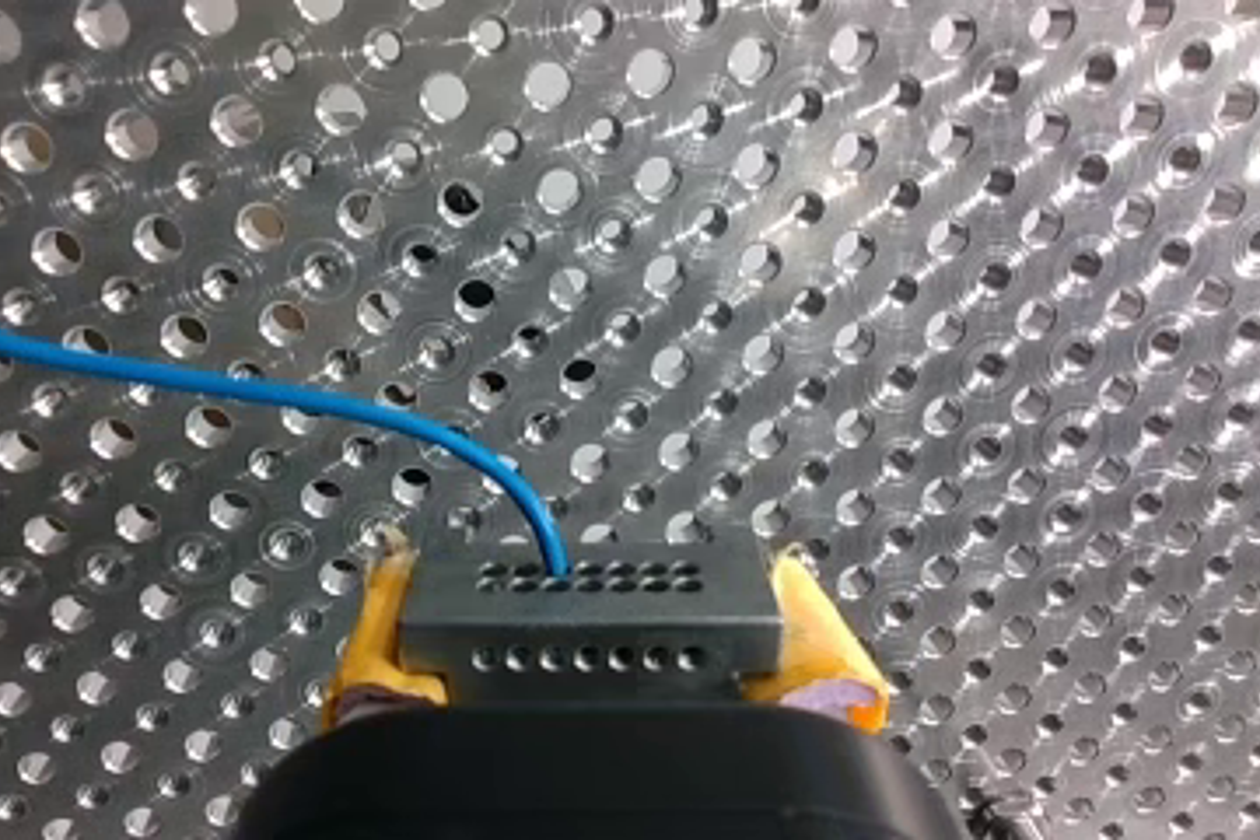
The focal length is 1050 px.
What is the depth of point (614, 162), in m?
0.211
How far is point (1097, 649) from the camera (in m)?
0.266
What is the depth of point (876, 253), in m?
0.223
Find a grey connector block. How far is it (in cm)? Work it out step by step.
Position in the image: (642, 631)
Endpoints: (400, 626), (777, 618)
Apparent size = √((777 − 400)² + (626 − 618)²) = 377 px
Physical size ≈ 4.0 cm
Distance from the camera = focal length × physical size / apparent size = 1050 × 4.0 / 377 = 11.1 cm
